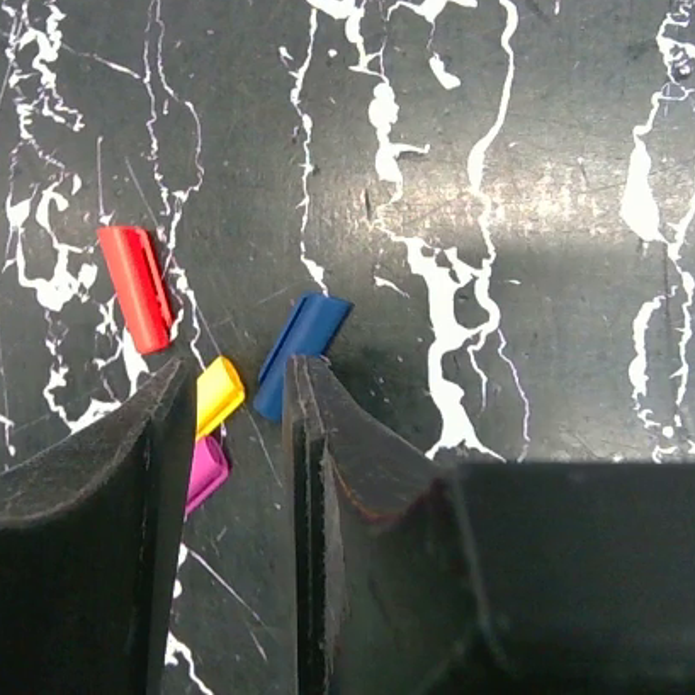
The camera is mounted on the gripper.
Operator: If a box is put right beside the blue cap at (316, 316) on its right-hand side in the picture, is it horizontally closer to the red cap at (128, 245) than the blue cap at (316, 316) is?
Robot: no
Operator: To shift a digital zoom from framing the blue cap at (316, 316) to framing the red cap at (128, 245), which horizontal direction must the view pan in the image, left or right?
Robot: left
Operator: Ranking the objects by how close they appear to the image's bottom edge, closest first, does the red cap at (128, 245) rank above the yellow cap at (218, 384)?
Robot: no
